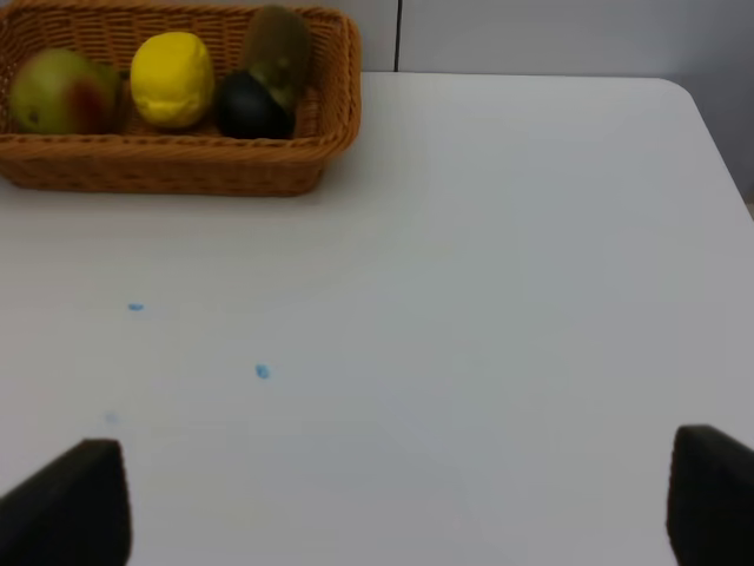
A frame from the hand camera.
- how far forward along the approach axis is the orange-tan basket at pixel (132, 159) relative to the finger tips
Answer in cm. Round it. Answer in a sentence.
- The fingertips would come level with the orange-tan basket after a forward move of 39 cm.
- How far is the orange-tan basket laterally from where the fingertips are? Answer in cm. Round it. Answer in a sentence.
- To be in line with the orange-tan basket, the fingertips should slide 17 cm left.
